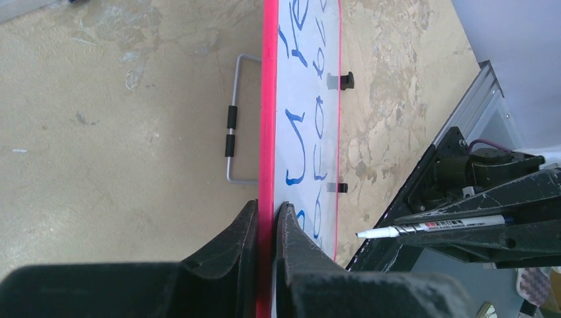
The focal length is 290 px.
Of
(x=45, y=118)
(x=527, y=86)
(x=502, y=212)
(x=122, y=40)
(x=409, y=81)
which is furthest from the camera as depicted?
(x=527, y=86)

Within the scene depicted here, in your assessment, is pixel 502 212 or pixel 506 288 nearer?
pixel 502 212

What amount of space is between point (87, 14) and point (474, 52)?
704 millimetres

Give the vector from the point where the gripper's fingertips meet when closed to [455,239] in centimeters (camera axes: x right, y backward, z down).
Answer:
(14.8, -8.4, 4.0)

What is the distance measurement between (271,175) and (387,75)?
417mm

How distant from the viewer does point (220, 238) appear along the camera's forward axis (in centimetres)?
9.5

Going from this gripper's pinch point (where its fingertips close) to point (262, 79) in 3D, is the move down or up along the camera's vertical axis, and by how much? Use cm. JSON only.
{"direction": "up", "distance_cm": 6.0}

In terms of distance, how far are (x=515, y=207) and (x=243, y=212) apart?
0.222 metres

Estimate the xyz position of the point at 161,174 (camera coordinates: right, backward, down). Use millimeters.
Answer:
(-131, -301, 14)

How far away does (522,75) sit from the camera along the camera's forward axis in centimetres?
59.8

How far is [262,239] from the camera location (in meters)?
0.115

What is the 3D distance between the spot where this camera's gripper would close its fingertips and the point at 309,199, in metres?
0.057

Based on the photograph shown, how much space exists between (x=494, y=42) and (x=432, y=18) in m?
0.166

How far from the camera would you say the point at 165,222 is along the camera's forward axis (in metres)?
0.303

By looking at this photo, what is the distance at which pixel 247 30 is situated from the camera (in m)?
0.349

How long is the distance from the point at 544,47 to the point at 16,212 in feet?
2.720

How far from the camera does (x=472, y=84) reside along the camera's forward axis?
23.54 inches

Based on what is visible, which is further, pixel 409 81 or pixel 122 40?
pixel 409 81

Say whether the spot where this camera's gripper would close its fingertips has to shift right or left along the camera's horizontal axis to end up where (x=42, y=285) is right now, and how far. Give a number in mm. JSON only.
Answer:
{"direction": "left", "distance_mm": 19}

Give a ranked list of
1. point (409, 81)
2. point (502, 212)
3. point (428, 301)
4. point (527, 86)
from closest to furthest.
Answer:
1. point (428, 301)
2. point (502, 212)
3. point (409, 81)
4. point (527, 86)

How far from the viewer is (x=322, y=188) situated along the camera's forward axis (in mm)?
243

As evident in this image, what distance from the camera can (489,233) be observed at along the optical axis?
0.222 meters

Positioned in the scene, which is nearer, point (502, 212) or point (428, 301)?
point (428, 301)

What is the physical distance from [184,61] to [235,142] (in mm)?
106

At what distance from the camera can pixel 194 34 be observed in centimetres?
31.8

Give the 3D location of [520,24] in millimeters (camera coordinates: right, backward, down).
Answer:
(448, -536, -260)

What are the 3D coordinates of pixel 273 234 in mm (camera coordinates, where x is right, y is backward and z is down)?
(-5, -118, 30)
